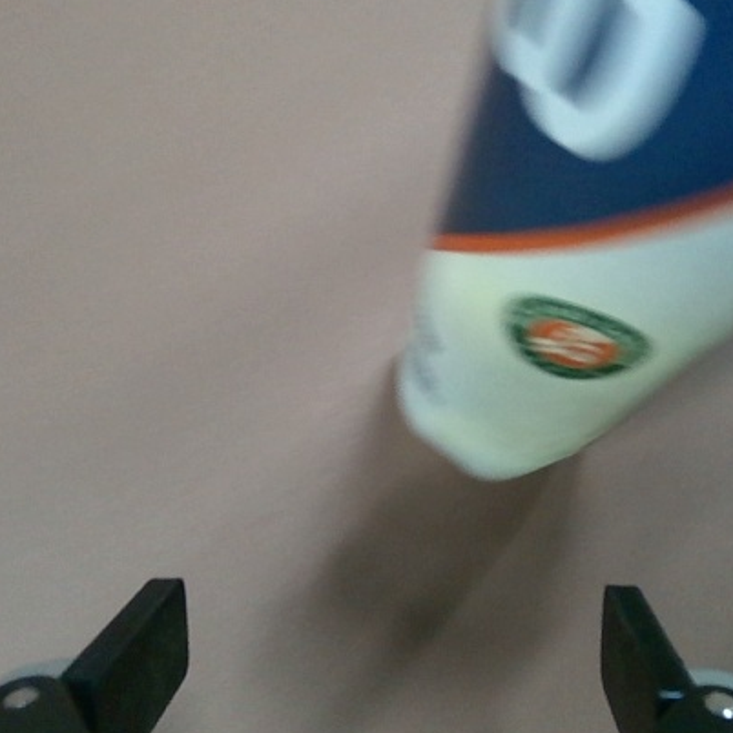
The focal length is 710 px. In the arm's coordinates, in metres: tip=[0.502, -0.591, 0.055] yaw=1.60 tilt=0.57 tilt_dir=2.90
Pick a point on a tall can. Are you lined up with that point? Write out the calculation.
Tall can: pixel (712, 86)
Going straight down, the gripper lands at: (375, 645)
Offset right in the image ≈ 0.030 m
Offset up in the image ≈ 0.055 m
Image right, in the arm's axes = (cos(yaw), sin(yaw)) = (cos(1.60), sin(1.60)) = (-0.029, 1.000)
Image up, in the arm's axes = (-sin(yaw), cos(yaw)) = (-1.000, -0.029)
Move = offset right × image right + offset up × image up = 0.030 × (-0.029, 1.000) + 0.055 × (-1.000, -0.029) = (-0.056, 0.028) m
Goal = tip + move = (0.502, -0.591) + (-0.056, 0.028) = (0.446, -0.563) m
Length of the move = √((-0.056)² + 0.028²) = 0.063 m
Lined up (within 0.02 m)? 0.063 ≥ 0.02, so no
